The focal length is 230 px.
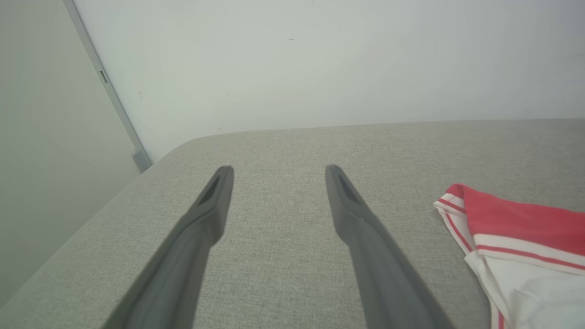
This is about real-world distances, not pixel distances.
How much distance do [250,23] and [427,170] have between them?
1.755ft

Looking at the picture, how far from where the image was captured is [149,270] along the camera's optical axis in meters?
0.061

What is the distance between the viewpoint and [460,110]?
23.35 inches

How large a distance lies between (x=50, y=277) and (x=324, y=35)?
0.654 meters

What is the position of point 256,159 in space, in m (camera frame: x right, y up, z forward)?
(-0.062, 0.009, 0.394)

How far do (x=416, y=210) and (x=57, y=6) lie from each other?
95.3 cm

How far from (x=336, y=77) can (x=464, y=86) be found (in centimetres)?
31.5

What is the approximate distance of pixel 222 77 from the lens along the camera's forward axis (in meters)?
0.660

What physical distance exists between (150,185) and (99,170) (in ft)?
1.656

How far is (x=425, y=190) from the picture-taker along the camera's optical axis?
268 mm

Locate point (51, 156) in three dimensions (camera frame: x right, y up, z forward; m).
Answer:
(-0.645, 0.021, 0.579)

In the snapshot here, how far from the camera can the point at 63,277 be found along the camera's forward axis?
0.251 m

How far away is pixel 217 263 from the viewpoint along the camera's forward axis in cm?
23.1

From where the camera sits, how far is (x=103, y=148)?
0.727 metres

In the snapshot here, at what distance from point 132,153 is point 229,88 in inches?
18.76

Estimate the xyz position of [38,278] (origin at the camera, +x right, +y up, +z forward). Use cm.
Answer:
(-30.7, -14.0, 25.8)

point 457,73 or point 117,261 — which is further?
point 457,73

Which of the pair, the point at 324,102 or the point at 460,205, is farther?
the point at 324,102

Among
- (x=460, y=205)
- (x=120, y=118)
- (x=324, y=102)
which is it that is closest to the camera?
(x=460, y=205)

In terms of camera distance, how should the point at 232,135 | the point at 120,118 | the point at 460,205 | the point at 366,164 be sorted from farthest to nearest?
the point at 120,118 > the point at 232,135 > the point at 366,164 > the point at 460,205

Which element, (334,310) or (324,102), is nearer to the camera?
(334,310)

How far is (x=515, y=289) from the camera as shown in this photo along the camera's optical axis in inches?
6.43

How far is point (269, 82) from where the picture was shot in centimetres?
64.4
